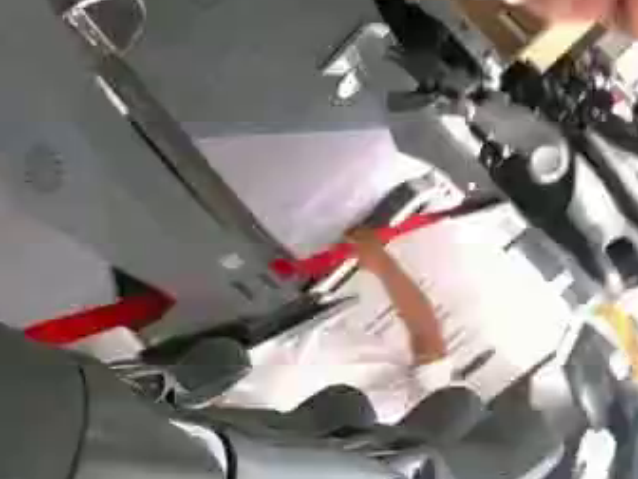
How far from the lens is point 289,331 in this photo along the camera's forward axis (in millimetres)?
1426

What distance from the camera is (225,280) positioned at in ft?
4.72

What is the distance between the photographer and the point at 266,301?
1470 mm

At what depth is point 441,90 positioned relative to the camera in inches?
75.33

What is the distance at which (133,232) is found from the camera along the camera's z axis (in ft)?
4.88

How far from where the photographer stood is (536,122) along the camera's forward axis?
5.968 feet
